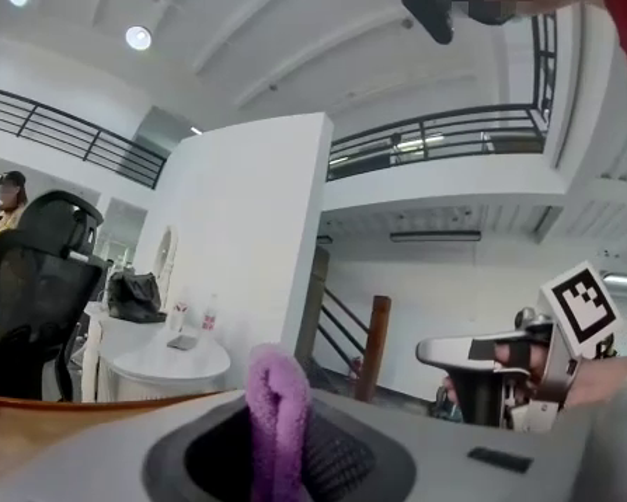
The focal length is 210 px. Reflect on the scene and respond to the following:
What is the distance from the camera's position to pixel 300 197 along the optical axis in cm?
96.4

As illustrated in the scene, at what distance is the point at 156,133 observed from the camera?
11.703 feet

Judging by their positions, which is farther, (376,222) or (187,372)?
(376,222)

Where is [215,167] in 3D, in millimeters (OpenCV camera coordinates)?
(-852, -786, 1762)

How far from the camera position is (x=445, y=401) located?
2.135m

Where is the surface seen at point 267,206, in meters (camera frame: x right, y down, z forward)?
(-0.234, -0.234, 1.086)

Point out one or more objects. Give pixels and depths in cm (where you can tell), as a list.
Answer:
- cart (34, 424)
- cloth (279, 455): 6.5 cm

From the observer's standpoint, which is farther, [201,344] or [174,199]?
[174,199]

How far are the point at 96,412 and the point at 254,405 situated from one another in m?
0.462

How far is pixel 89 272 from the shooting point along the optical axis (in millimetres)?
466

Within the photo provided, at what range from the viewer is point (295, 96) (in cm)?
461.3

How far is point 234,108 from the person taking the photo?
16.322ft

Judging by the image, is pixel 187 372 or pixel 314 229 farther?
pixel 314 229

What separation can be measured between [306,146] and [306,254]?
59.5 centimetres

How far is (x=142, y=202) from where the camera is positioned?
3.226m

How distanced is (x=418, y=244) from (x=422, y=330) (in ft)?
4.518

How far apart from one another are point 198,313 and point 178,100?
17.110 ft

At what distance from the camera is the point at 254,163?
1339 mm
